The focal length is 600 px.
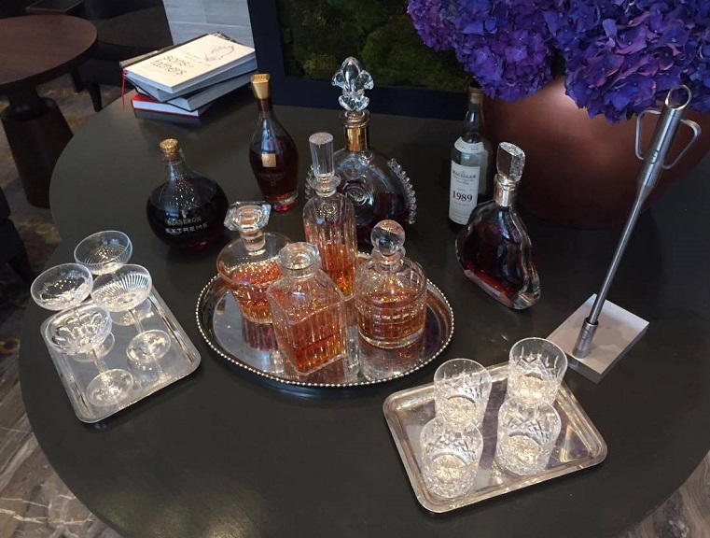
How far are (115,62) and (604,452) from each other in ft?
8.33

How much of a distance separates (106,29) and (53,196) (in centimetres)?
179

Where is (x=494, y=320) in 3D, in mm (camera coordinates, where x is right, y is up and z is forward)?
(184, -68, 791)

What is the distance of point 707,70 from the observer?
559 mm

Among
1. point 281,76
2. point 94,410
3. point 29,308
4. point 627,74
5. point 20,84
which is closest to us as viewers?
point 627,74

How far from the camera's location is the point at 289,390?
28.5 inches

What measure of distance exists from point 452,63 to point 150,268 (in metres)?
0.66

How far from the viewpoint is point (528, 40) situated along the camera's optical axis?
0.63 meters

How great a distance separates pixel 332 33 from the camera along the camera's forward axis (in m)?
1.16

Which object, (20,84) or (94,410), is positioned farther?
(20,84)

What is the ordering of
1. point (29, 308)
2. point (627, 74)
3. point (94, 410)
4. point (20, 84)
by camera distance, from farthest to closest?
point (20, 84) → point (29, 308) → point (94, 410) → point (627, 74)

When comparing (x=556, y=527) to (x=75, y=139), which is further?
(x=75, y=139)

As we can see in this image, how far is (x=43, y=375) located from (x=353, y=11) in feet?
2.60

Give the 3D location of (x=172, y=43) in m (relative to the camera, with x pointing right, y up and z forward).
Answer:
(-0.72, 0.89, 2.37)

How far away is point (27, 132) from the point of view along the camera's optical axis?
2086mm

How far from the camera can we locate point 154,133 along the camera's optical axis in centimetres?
126

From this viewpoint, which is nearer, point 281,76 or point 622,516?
point 622,516

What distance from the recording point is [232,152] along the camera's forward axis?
1.17m

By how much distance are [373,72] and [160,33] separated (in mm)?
1660

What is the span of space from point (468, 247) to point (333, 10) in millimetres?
579

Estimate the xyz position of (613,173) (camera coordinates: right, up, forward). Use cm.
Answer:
(33, 12, 77)

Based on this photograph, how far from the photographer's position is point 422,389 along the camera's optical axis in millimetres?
703

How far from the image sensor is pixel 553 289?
0.83 metres
